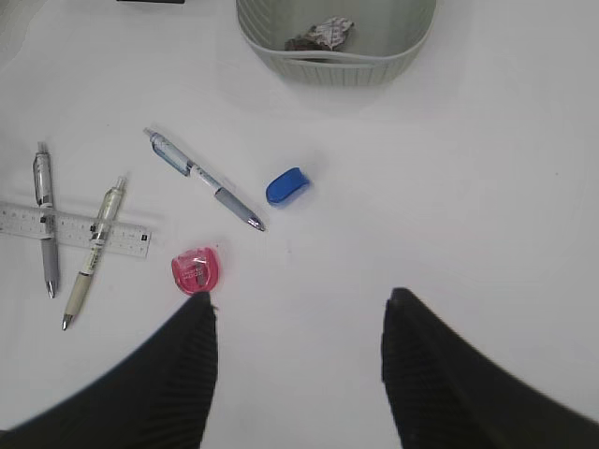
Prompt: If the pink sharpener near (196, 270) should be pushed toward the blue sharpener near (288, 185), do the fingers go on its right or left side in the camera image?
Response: left

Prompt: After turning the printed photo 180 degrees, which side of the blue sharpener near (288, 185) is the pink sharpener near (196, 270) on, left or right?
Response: right

